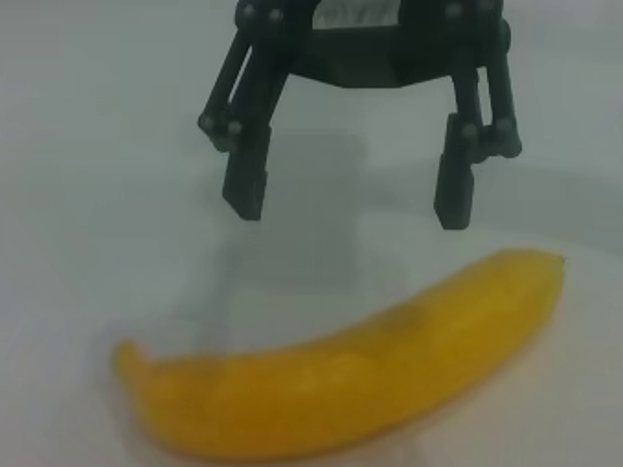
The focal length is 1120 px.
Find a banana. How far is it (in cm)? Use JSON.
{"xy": [331, 377], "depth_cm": 39.3}
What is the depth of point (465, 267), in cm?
46.1
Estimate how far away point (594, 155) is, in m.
0.563
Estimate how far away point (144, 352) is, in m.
0.468
